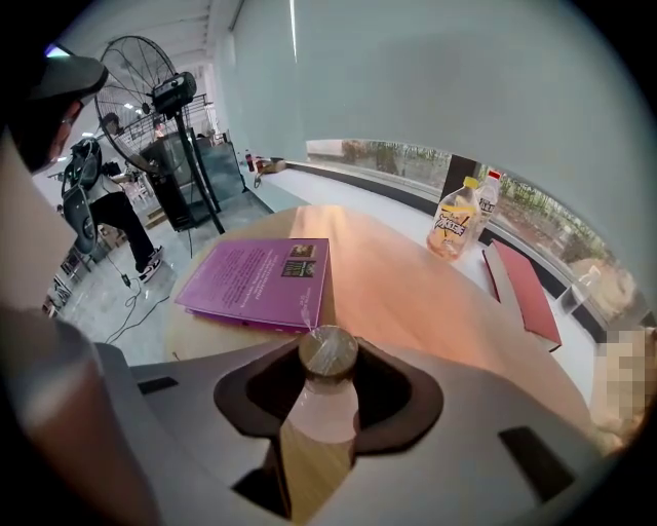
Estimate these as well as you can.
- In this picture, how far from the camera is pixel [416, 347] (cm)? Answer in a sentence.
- The camera is 15.8 cm from pixel [416, 347].
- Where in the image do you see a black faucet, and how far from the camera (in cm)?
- I don't see the black faucet anywhere in the frame.
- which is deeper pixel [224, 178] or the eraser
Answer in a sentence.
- I can't spot any eraser.
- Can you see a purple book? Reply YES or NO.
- YES.
